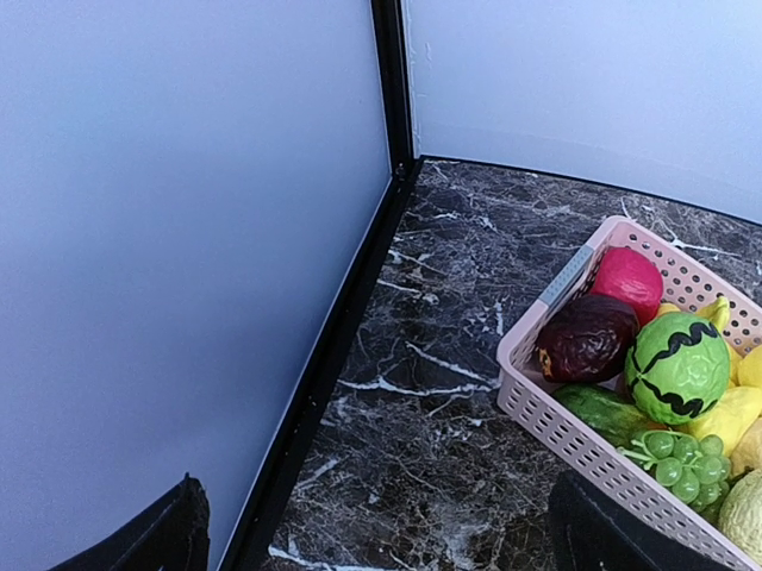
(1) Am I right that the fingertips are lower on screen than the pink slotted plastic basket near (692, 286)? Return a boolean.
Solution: true
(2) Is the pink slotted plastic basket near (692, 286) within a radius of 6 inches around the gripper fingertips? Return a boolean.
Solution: false
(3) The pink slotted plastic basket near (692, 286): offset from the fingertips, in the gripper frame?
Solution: right: 11.7 inches, down: 1.3 inches, forward: 8.4 inches
